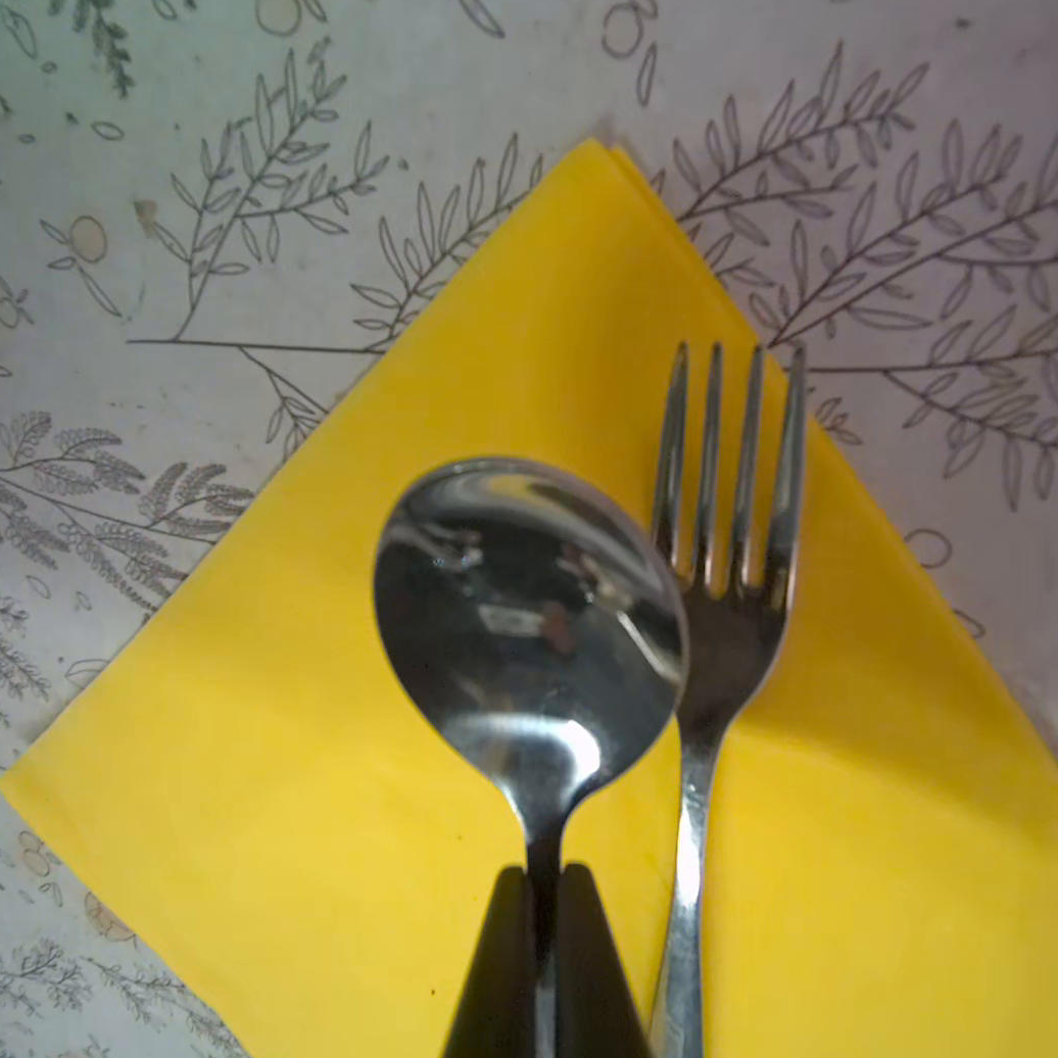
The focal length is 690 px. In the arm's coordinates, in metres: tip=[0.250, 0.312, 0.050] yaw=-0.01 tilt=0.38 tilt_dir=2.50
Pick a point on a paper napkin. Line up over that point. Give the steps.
Paper napkin: at (904, 822)
Spot straight below the gripper: (601, 764)
Gap right in the image ≈ 0.051 m
Gap up in the image ≈ -0.001 m
Image right, in the arm's axes = (cos(yaw), sin(yaw)) = (cos(-0.01), sin(-0.01)) = (1.000, -0.010)
Image up, in the arm's axes = (-sin(yaw), cos(yaw)) = (0.010, 1.000)
Move = gap right × image right + gap up × image up = 0.051 × (1.000, -0.010) + (-0.001) × (0.010, 1.000) = (0.051, -0.002) m
New position = tip + move = (0.250, 0.312) + (0.051, -0.002) = (0.301, 0.310) m
Distance to move = √(0.051² + (-0.002)²) = 0.051 m
Lined up to begin with (within 0.02 m)? 0.051 ≥ 0.02, so no
